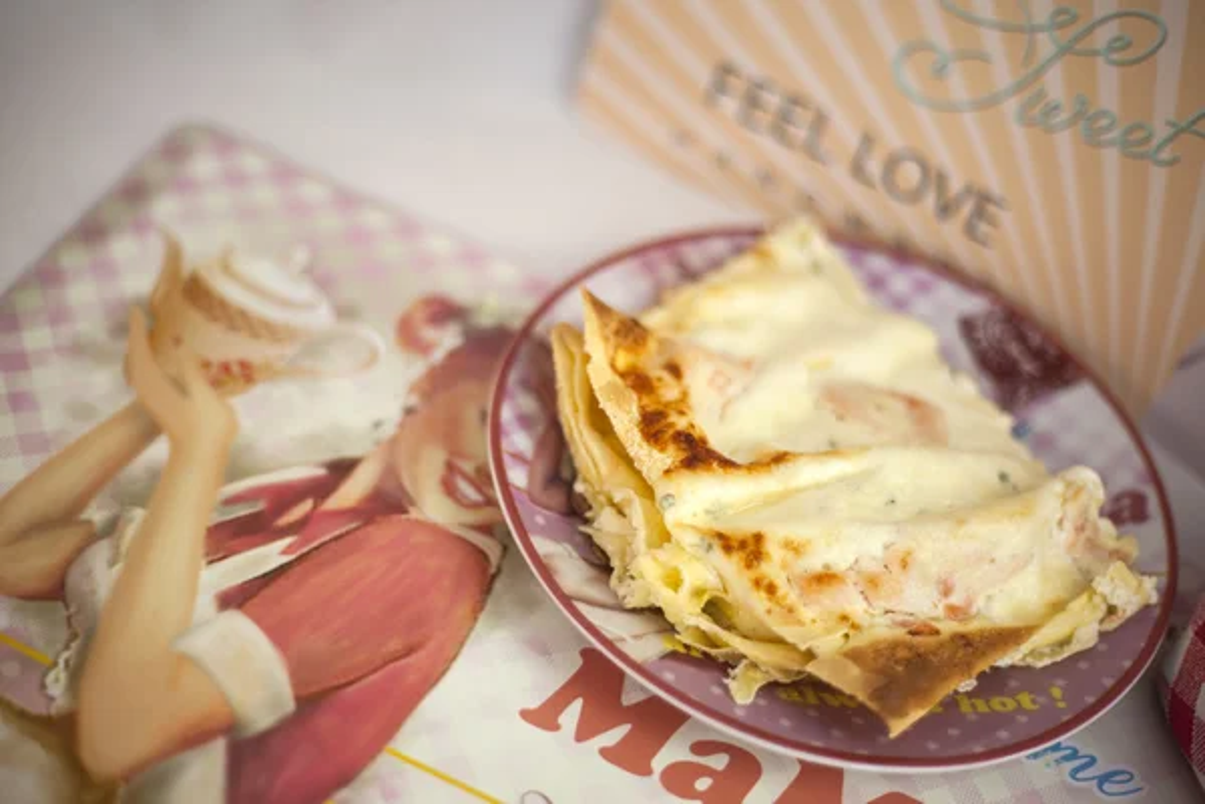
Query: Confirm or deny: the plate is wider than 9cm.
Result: Yes
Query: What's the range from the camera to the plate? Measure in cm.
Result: 39.0
